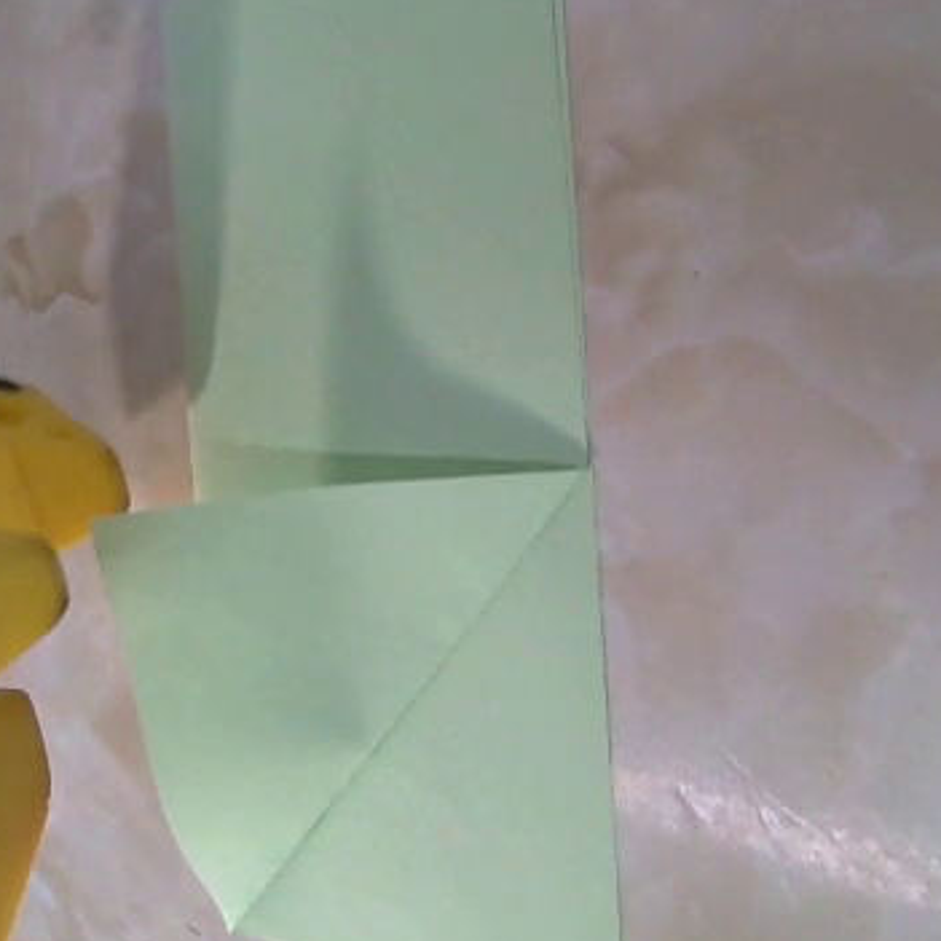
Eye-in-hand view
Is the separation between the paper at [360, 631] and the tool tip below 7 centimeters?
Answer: No
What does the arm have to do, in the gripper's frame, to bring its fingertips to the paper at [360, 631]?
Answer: Left: 2.6 centimeters, down: 6.0 centimeters, forward: 8.5 centimeters
